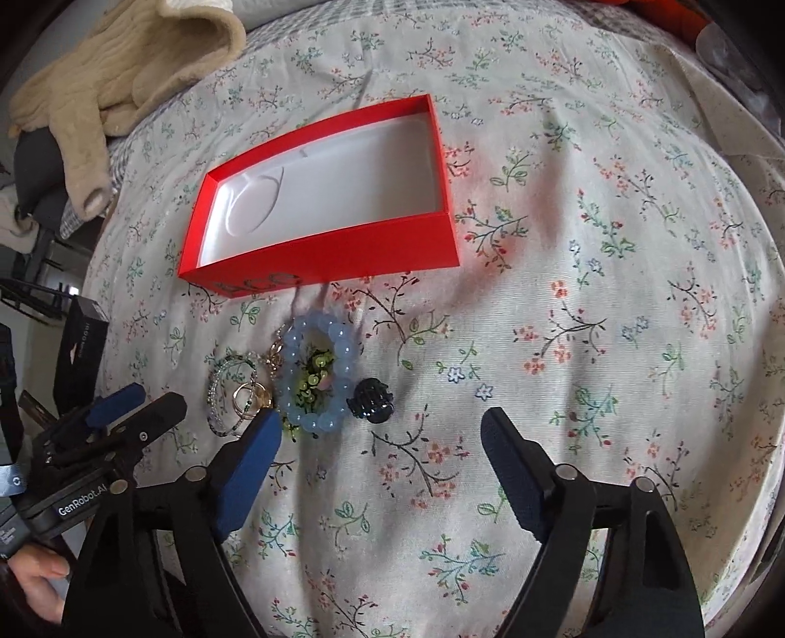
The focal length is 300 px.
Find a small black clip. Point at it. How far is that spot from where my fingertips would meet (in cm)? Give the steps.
Where the fingertips would meet: at (386, 415), depth ≈ 12.9 cm
Small black clip: at (372, 402), depth ≈ 15.2 cm
Forward = object depth - fingertip depth = 15.2 - 12.9 = 2.3 cm
Right of the fingertips ≈ -0.7 cm
Down from the fingertips ≈ 0.0 cm
Distance = √(forward² + right² + down²) = √(2.3² + (-0.7)² + 0.0²) = 2.4 cm
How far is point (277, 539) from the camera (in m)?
0.161
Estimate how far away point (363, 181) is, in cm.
15.8
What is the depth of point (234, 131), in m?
0.300
